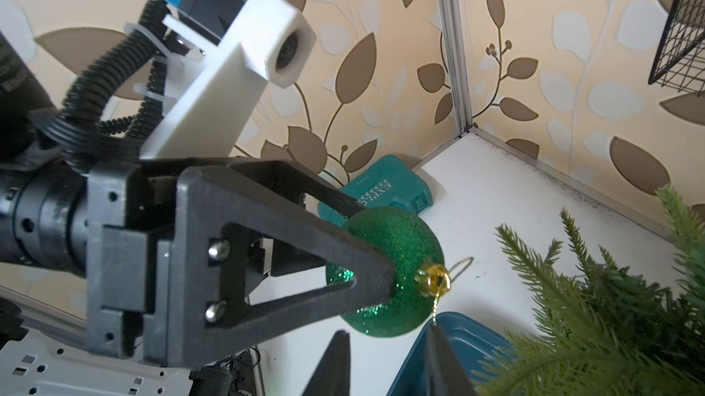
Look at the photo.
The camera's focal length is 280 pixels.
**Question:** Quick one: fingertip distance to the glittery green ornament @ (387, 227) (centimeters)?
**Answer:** 4.4cm.

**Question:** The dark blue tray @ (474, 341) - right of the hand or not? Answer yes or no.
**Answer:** yes

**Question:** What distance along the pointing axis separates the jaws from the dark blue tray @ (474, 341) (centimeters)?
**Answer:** I'd say 23.0cm.

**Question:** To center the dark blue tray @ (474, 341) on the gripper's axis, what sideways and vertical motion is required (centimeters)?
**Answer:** Shift 14.1cm right and 31.1cm down.

